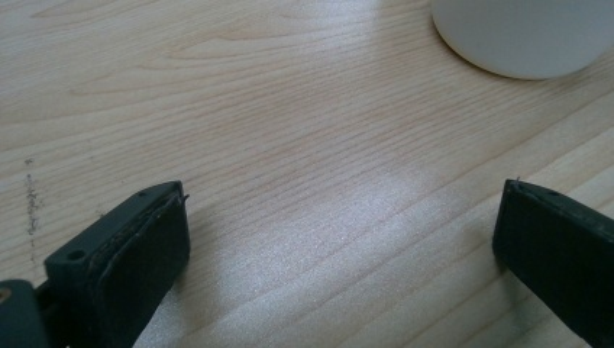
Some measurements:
[request] From where this photo was taken, how far away is point (235, 221)?
[reply] 10.7 cm
[request] From where this photo was taken, how far away is point (516, 50)?
[reply] 12.6 cm
[request] From where this photo was taken, how far away is point (293, 79)?
[reply] 13.3 cm
[request] From where this photo was taken, how far away is point (372, 34)?
[reply] 14.6 cm
[request] From where this photo was taken, how far away is point (300, 48)?
[reply] 14.0 cm
